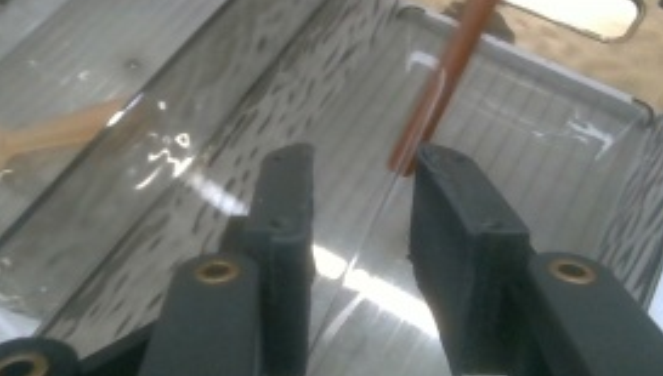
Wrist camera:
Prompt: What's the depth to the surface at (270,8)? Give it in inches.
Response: around 9.8 inches

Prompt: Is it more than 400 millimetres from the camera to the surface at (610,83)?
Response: no

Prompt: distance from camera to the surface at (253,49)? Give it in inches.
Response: around 10.1 inches

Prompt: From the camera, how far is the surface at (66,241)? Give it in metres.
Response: around 0.210 metres

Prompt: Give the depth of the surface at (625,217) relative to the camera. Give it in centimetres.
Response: around 22.9 centimetres

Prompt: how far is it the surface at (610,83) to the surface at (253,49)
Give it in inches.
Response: around 7.3 inches

